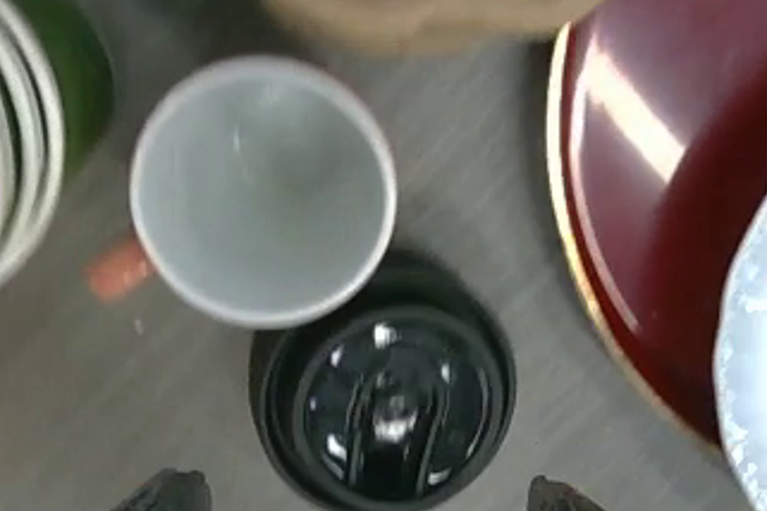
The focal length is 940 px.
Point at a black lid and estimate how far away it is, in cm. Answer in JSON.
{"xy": [381, 402], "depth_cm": 30.0}
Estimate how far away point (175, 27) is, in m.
0.307
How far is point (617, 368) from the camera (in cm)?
35.7
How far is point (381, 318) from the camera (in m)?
0.292
